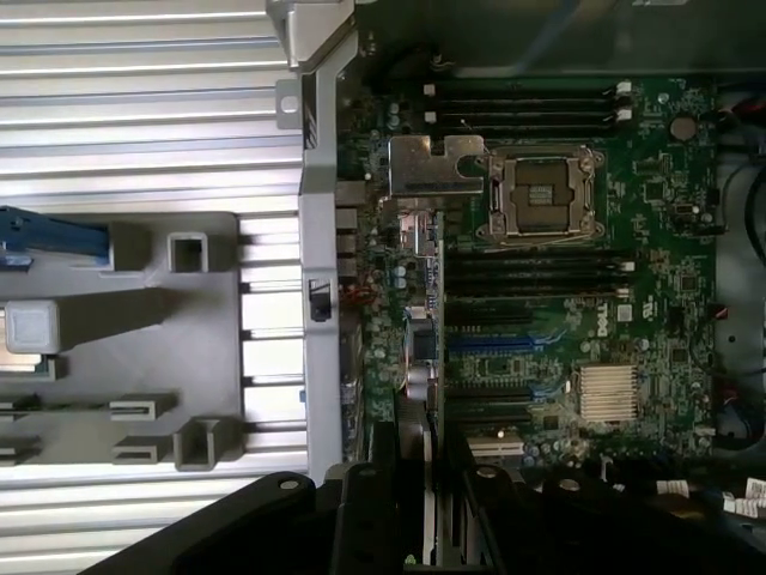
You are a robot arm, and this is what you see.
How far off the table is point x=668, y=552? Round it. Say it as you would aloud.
thirty-one centimetres
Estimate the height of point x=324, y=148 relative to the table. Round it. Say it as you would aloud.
fifteen centimetres
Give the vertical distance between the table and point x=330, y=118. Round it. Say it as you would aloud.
fifteen centimetres
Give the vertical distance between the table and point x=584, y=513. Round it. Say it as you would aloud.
thirty centimetres
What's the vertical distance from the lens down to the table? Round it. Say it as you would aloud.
thirty-nine centimetres
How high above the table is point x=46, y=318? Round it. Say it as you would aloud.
fourteen centimetres
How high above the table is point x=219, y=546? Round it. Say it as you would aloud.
thirty-one centimetres
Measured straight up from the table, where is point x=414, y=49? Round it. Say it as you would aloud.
seven centimetres
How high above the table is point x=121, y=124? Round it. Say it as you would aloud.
zero centimetres
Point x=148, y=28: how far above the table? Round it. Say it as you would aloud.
zero centimetres
